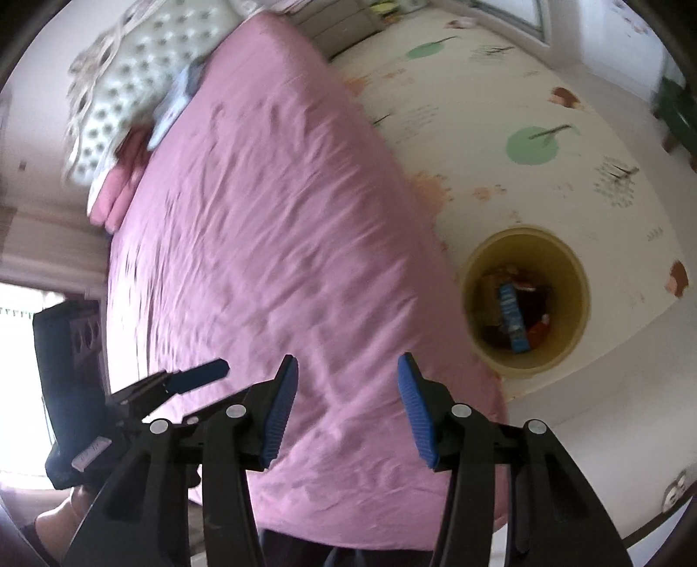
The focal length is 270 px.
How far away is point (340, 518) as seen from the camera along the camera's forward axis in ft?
0.83

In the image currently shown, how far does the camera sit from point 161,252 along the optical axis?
26.43 inches

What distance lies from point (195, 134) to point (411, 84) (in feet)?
2.90

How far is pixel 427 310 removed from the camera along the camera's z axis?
11.04 inches

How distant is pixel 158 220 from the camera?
751 mm

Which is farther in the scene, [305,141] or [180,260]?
[180,260]

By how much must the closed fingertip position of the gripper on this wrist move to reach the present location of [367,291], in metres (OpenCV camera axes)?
(0.022, -0.039, 0.175)

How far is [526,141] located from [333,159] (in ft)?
2.41

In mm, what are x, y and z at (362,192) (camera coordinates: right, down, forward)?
(20, -133, 335)

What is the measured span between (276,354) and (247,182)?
32.4cm

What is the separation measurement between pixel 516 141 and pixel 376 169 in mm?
678

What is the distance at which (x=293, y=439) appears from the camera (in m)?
0.32

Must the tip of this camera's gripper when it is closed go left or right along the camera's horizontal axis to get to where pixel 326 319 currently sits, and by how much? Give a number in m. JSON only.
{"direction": "left", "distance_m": 0.026}

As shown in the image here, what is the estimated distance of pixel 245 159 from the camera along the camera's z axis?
47.1 centimetres

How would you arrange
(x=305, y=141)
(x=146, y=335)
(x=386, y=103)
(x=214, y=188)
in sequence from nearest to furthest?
(x=305, y=141) → (x=214, y=188) → (x=146, y=335) → (x=386, y=103)

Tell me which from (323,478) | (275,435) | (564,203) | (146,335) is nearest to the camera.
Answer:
(275,435)

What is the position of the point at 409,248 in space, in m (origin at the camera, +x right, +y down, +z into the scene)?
(0.074, -0.053, 0.308)

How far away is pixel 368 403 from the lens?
275mm

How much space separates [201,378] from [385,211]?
278 millimetres

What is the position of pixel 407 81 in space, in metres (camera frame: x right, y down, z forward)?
(0.263, -0.916, 0.867)

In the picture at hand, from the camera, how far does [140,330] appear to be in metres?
0.73

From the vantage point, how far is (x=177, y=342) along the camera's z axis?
0.54 m

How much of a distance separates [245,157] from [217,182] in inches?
3.95

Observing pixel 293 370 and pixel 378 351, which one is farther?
pixel 378 351

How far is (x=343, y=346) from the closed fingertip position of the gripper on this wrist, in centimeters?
17.9

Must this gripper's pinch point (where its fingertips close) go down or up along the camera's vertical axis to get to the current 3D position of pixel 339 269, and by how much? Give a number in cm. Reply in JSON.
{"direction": "up", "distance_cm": 6.6}

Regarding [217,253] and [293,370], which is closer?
[293,370]
